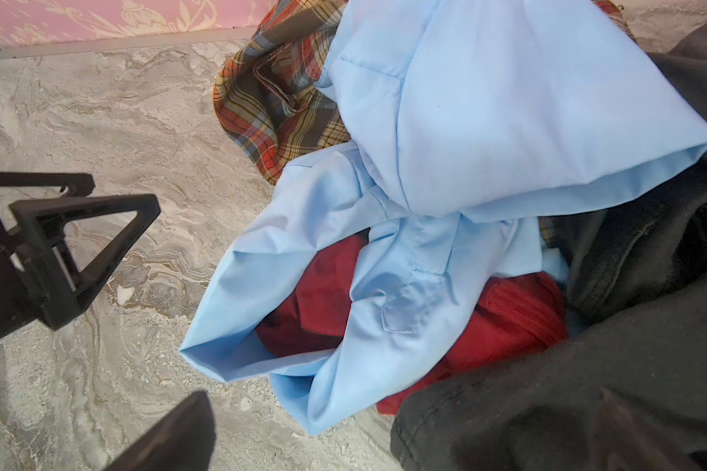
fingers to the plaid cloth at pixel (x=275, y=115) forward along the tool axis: 32.0 centimeters.
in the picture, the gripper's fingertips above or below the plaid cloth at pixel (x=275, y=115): Below.
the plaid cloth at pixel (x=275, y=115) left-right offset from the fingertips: Left by 11.8 centimeters.
